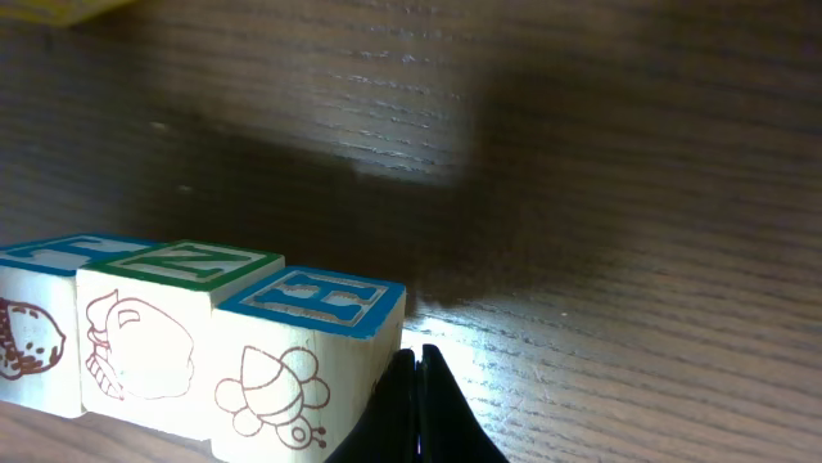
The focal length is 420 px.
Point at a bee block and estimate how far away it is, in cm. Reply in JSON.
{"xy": [306, 329], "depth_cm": 7.6}
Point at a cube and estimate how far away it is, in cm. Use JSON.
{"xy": [41, 264], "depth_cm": 8.9}
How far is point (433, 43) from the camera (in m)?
0.093
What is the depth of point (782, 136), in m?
0.085
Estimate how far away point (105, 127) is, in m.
0.113
